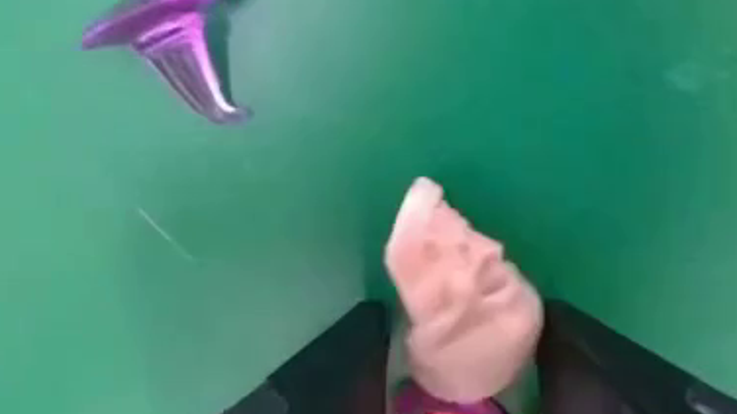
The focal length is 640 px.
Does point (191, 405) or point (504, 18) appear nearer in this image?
point (504, 18)

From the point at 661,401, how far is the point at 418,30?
0.056 m

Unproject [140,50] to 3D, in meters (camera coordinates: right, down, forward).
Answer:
(-0.032, -0.022, 0.092)

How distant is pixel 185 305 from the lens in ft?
0.351

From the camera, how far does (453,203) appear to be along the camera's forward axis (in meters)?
0.096

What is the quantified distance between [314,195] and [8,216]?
0.163 ft

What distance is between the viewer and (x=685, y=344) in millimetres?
102

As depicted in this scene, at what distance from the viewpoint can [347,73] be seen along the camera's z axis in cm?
9.1

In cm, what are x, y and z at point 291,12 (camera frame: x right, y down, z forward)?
(-1.1, -2.7, 8.9)

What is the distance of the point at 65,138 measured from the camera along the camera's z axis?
0.098 metres

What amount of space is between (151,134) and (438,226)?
0.147ft

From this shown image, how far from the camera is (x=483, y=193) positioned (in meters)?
0.095

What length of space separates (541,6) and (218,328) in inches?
2.82

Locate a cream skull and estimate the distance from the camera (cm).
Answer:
(459,307), 9.4 cm

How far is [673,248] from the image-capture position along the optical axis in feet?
0.316

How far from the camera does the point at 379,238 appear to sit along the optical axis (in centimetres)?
9.9
